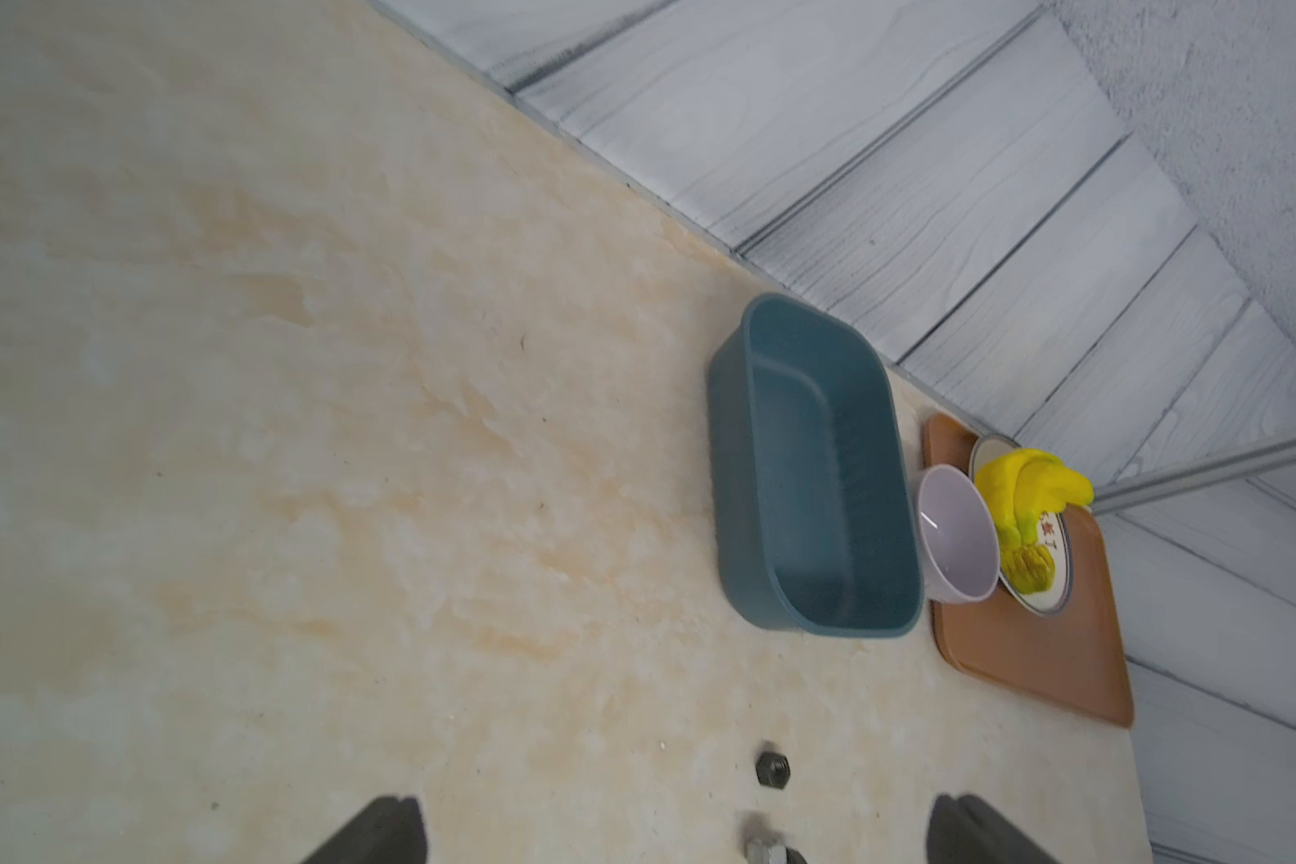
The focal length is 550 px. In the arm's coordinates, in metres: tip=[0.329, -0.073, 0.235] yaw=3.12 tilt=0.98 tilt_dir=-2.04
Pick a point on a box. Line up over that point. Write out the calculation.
Box: pixel (815, 473)
Going straight down, the gripper lands at: (410, 759)
Error right in the image ≈ 0.306 m
Error up in the image ≈ 0.211 m
Image right, in the arm's axes = (cos(yaw), sin(yaw)) = (cos(3.12), sin(3.12)) = (-1.000, 0.022)
Image up, in the arm's axes = (-sin(yaw), cos(yaw)) = (-0.022, -1.000)
Move = error right · image right + error up · image up = 0.306 · (-1.000, 0.022) + 0.211 · (-0.022, -1.000) = (-0.311, -0.204) m
Goal = tip + move = (0.329, -0.073) + (-0.311, -0.204) = (0.018, -0.277) m
Distance to move = √((-0.311)² + (-0.204)²) = 0.372 m
Lined up already (within 0.02 m)? 0.372 ≥ 0.02, so no
